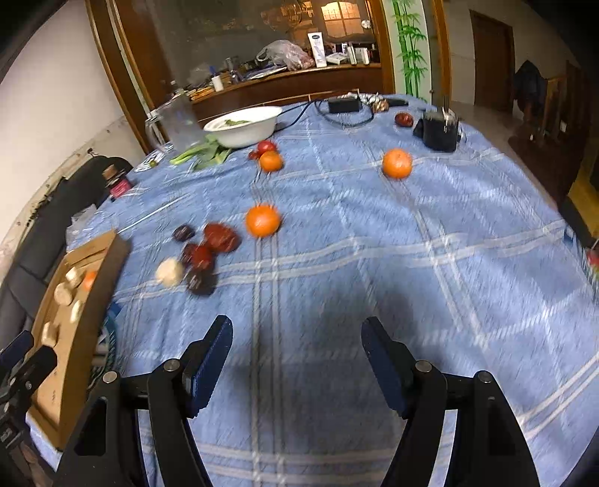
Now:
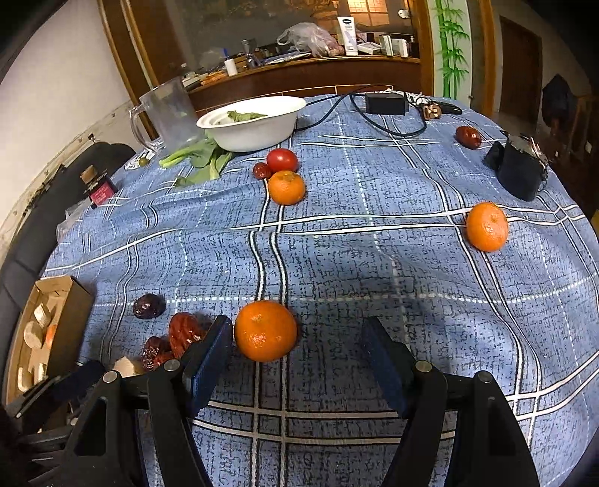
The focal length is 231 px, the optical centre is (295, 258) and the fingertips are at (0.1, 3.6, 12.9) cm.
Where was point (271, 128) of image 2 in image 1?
[258, 130]
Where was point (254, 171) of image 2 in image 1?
[249, 156]
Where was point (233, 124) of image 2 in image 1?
[231, 128]
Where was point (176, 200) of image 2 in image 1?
[196, 178]
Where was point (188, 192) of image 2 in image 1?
[204, 172]
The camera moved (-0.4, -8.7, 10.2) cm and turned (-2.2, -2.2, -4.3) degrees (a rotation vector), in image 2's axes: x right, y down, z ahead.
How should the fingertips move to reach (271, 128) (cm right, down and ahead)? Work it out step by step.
Same point in image 1: (258, 130)
Lens distortion: too large to triangulate
Depth ≈ 24.4 cm
Right of the camera ≈ -2.9 cm
Down from the camera ≈ -15.6 cm
From the fingertips = (right, down, depth) - fingertips = (-2.9, -15.6, 24.4) - (0.1, 3.6, 12.9) = (-3.0, -19.2, 11.5) cm
Would closing now pinch that exact spot? no
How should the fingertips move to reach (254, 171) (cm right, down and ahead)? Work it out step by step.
Same point in image 1: (249, 156)
Lens distortion: too large to triangulate
Depth ≈ 22.6 cm
Right of the camera ≈ -4.3 cm
Down from the camera ≈ -9.1 cm
From the fingertips = (right, down, depth) - fingertips = (-4.3, -9.1, 22.6) - (0.1, 3.6, 12.9) = (-4.4, -12.7, 9.7) cm
Would closing now pinch that exact spot? no
